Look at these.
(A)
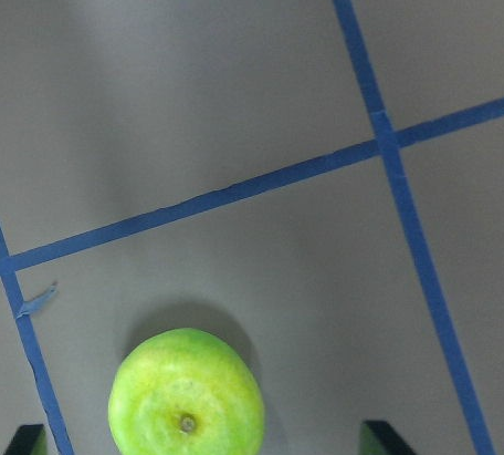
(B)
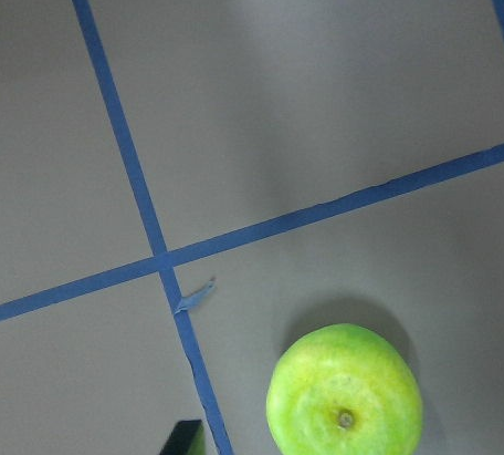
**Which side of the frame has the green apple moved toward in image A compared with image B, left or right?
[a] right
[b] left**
[b]

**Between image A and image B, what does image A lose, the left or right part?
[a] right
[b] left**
[b]

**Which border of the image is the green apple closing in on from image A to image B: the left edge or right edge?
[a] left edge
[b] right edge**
[b]

